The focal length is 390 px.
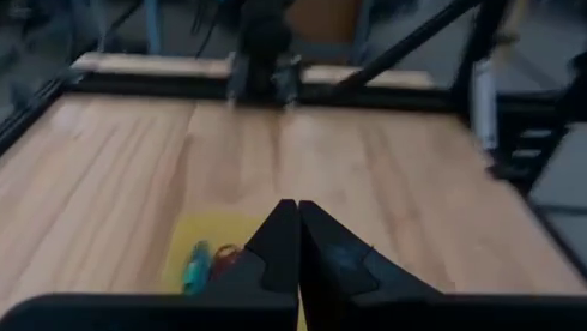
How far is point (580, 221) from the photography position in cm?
186.0

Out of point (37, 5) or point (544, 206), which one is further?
point (37, 5)

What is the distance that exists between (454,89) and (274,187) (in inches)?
16.19

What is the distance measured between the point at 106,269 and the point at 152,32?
7.195 feet

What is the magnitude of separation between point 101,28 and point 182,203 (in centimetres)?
291.2

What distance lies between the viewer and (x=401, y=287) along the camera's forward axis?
6.4cm

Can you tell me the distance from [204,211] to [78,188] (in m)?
0.169

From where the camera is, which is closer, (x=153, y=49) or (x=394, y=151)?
(x=394, y=151)

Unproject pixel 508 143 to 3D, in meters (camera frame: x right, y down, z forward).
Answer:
(0.404, -0.042, 0.756)

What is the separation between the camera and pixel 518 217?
0.522 m

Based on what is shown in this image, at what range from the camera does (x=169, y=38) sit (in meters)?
2.953

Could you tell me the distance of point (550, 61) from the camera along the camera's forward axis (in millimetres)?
3269

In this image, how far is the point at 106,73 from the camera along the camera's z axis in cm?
71.1

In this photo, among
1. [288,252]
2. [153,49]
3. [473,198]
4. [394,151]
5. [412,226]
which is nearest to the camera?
[288,252]

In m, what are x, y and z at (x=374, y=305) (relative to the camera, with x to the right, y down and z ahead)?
(0.012, 0.020, 0.058)

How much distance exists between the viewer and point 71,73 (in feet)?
2.276

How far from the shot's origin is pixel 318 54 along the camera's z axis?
2.180 metres

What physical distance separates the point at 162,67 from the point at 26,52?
8.717ft

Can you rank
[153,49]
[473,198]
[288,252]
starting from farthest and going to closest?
[153,49]
[473,198]
[288,252]

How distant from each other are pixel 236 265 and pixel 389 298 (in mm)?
26

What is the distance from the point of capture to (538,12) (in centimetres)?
441.9

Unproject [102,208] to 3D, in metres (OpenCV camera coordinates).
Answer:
(-0.233, 0.052, 0.456)

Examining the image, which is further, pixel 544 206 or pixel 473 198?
pixel 544 206
